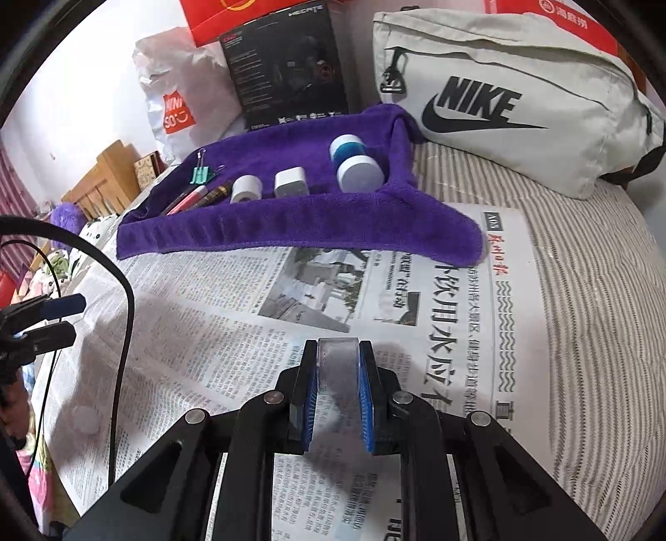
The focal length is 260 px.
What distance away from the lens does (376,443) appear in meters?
0.07

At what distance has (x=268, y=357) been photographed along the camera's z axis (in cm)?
13.6

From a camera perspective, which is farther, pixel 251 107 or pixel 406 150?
pixel 251 107

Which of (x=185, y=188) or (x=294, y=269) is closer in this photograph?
(x=294, y=269)

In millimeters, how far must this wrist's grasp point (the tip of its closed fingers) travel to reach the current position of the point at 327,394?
24

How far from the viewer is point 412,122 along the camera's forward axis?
25.1cm

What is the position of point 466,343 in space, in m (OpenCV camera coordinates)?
(0.066, 0.031, 0.118)

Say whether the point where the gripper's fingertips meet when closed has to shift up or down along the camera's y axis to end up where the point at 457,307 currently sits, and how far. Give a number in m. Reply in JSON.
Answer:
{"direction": "up", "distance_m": 0.023}

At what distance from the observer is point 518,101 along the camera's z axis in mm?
153

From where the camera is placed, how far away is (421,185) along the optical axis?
0.703ft

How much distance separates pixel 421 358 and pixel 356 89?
1.523 feet

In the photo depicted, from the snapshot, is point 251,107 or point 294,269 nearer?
point 294,269

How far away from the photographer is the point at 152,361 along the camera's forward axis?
142 mm

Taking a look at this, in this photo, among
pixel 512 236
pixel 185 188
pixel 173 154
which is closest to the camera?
pixel 512 236

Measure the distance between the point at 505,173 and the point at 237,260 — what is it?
0.924 ft

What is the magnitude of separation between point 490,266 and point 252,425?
0.15m

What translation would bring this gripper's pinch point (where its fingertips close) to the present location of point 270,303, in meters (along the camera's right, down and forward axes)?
(-0.045, -0.024, 0.032)

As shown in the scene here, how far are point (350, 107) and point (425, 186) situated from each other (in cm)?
25.8

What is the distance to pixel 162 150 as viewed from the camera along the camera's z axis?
1.362 ft

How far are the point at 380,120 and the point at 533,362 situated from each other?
0.29 meters

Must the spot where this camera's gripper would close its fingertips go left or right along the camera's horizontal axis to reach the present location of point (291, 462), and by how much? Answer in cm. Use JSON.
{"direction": "left", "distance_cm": 2.3}

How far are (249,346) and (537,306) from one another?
17.3cm

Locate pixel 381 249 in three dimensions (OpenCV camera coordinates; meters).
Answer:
(0.029, -0.022, 0.170)

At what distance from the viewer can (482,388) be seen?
101mm

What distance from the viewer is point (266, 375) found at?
12.8cm

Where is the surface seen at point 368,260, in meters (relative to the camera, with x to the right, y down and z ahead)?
(0.020, -0.015, 0.167)

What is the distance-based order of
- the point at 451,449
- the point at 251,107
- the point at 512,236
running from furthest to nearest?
the point at 251,107 > the point at 512,236 > the point at 451,449
